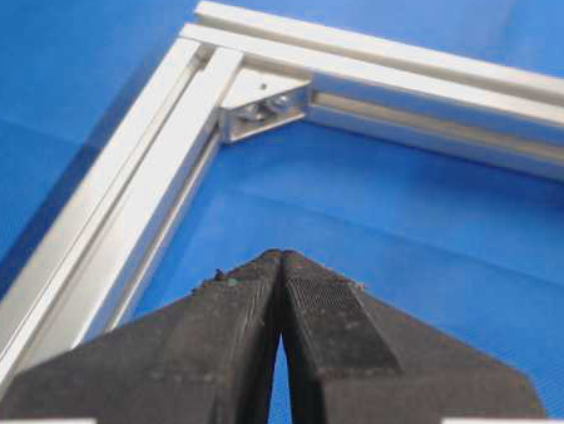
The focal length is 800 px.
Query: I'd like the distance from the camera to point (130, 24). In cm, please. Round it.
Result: 34 cm.
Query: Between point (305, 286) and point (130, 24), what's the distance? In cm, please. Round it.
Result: 25 cm.
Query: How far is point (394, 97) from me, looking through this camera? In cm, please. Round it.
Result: 28 cm.
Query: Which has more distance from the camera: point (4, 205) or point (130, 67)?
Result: Point (130, 67).
